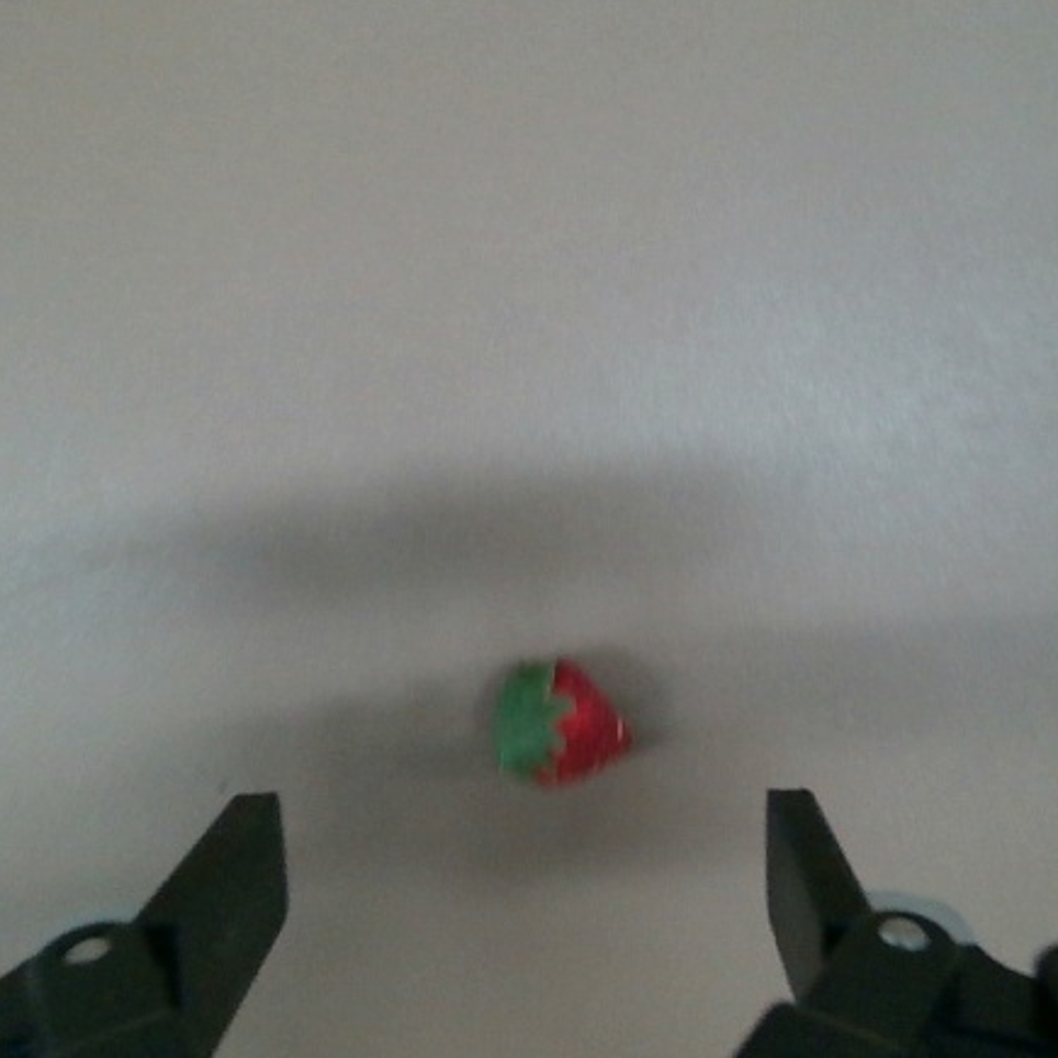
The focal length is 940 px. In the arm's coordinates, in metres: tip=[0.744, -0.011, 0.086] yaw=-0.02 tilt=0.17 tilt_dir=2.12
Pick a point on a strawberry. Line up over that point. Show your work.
Strawberry: pixel (560, 726)
Where the gripper would land: (573, 710)
Gap right in the picture ≈ -0.003 m
Gap up in the picture ≈ -0.004 m
Picture right, in the arm's axes = (cos(yaw), sin(yaw)) = (cos(-0.02), sin(-0.02)) = (1.000, -0.020)
Picture up, in the arm's axes = (-sin(yaw), cos(yaw)) = (0.020, 1.000)
Move = gap right * picture right + gap up * picture up = -0.003 * (1.000, -0.020) + (-0.004) * (0.020, 1.000) = (-0.003, -0.004) m
New position = tip + move = (0.744, -0.011) + (-0.003, -0.004) = (0.741, -0.015) m
Length of the move = sqrt((-0.003)^2 + (-0.004)^2) = 0.005 m
Lined up already (within 0.02 m)? 0.005 < 0.02, so yes
